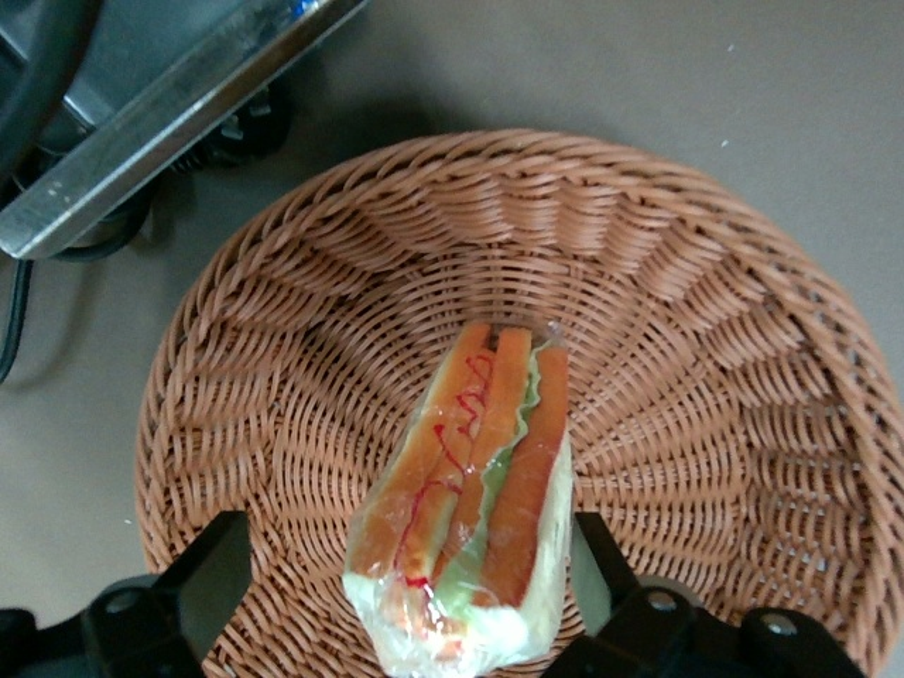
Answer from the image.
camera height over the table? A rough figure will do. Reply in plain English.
The camera is at 25 centimetres.
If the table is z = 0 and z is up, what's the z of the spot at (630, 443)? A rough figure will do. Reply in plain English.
Its height is 2 centimetres.
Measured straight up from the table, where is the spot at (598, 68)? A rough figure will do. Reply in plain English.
It's 0 centimetres up.
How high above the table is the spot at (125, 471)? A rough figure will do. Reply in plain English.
Its height is 0 centimetres.
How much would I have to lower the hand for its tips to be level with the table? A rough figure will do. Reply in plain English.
I'd estimate 10 centimetres.
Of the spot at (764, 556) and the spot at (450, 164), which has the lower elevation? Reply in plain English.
The spot at (764, 556) is lower.
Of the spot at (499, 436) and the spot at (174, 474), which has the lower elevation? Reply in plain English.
It's the spot at (174, 474).
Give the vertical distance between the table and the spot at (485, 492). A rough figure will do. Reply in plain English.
It's 11 centimetres up.
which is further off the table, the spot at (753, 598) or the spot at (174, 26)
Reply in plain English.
The spot at (174, 26) is higher.
